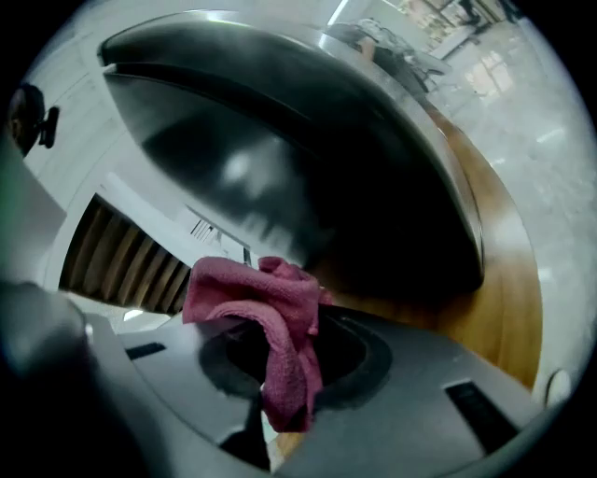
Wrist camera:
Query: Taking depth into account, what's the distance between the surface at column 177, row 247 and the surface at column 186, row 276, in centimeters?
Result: 180.9 cm
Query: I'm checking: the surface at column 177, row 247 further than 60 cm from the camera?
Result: yes
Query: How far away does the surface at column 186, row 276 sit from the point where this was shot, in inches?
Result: 84.8 in
